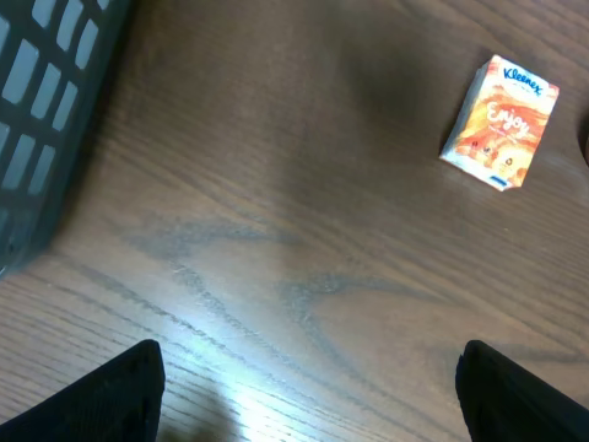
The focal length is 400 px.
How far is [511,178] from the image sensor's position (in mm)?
249

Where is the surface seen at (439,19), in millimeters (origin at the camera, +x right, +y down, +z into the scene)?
(105, -146, 282)

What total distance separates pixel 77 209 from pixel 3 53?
0.401 ft

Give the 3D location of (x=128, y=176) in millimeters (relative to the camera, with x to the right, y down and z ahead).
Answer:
(-109, -29, 265)

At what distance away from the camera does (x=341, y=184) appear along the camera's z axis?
0.886 ft

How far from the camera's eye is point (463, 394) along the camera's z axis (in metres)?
0.091

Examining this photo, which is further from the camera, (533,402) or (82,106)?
(82,106)

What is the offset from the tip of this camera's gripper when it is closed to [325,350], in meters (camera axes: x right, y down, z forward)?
(0.018, 0.051, 0.166)

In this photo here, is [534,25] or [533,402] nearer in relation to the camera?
[533,402]

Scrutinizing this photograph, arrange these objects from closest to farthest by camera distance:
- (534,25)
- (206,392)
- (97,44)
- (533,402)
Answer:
(533,402), (97,44), (206,392), (534,25)

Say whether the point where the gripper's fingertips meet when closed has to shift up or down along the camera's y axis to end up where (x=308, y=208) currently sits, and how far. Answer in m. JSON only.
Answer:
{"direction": "up", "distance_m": 0.043}

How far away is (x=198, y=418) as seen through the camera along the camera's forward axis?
0.837 feet

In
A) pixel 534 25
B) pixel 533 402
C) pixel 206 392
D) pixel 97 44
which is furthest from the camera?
pixel 534 25

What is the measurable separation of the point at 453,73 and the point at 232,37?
15.7cm

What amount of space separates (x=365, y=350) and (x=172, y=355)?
125 mm

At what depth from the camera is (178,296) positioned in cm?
26.0

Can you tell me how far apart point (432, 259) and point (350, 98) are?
0.124m

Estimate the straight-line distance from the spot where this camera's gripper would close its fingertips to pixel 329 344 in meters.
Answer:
0.174

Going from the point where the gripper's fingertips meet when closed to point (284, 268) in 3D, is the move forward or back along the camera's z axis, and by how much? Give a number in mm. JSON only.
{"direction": "forward", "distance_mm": 169}

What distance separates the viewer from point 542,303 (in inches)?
10.56

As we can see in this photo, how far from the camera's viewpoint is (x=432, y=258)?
0.268m

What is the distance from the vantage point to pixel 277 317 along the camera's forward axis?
26.2 cm

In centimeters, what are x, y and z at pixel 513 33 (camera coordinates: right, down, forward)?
(16.0, -13.7, 28.4)

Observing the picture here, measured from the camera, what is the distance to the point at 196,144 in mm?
269

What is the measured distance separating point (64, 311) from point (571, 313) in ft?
1.114

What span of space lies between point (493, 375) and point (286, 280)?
0.193m

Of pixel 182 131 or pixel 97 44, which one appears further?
pixel 182 131
